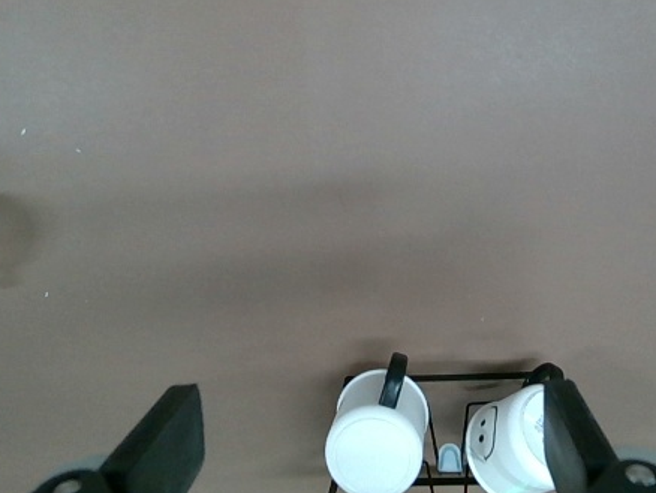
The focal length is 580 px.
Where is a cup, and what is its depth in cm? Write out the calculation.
Pixel: (373, 444)
Opposite edges: (334, 419), (424, 434)
Apparent size = √((424 − 334)² + (434 − 419)²) = 91 px
Physical size ≈ 8.4 cm
Distance = focal length × physical size ÷ apparent size = 580 × 8.4 ÷ 91 = 53.5 cm
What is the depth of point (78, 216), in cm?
63.6
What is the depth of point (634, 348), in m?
0.633
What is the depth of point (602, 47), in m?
0.593
